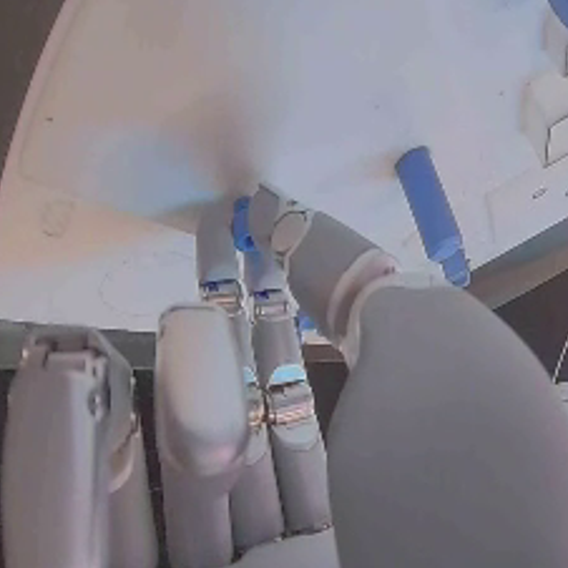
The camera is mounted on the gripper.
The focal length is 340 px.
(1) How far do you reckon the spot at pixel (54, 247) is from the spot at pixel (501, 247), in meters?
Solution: 0.366 m
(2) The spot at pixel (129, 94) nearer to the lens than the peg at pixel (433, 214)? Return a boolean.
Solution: True
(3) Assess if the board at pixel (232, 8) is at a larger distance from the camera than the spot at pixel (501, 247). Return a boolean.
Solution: False
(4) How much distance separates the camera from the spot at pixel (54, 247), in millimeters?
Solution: 140 mm
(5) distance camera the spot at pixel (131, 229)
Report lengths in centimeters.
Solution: 14.8 cm
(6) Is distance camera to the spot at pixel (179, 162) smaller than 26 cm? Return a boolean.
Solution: True
